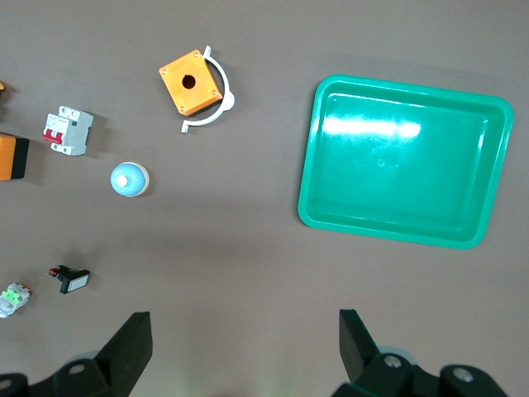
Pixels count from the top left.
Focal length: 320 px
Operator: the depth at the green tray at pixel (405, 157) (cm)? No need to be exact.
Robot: 56 centimetres
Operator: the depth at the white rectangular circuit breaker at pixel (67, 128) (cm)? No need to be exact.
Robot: 52 centimetres
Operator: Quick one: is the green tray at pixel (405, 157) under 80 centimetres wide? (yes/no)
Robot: Yes
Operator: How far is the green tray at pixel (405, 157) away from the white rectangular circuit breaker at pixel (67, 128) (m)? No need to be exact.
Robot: 0.58 metres
